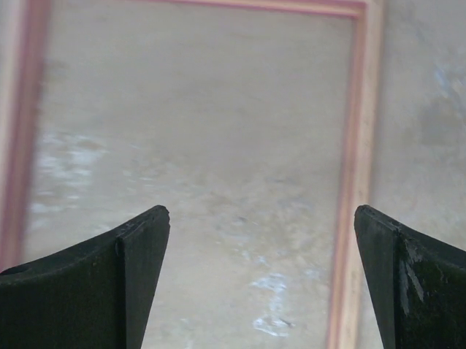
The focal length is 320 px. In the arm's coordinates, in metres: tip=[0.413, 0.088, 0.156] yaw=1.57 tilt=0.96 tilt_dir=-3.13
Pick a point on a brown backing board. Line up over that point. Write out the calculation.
Brown backing board: pixel (0, 254)
Spot straight below the gripper: (267, 205)
Gap right in the picture ≈ -0.250 m
Gap up in the picture ≈ -0.045 m
Picture right, in the arm's axes = (cos(yaw), sin(yaw)) = (cos(1.57), sin(1.57)) = (0.001, 1.000)
Picture up, in the arm's axes = (-sin(yaw), cos(yaw)) = (-1.000, 0.001)
Move = gap right · picture right + gap up · picture up = -0.250 · (0.001, 1.000) + (-0.045) · (-1.000, 0.001) = (0.045, -0.250) m
Goal = tip + move = (0.413, 0.088) + (0.045, -0.250) = (0.458, -0.162) m
Distance to move = √(0.045² + (-0.250)²) = 0.254 m
Lined up before moving (within 0.02 m)? 0.254 ≥ 0.02, so no
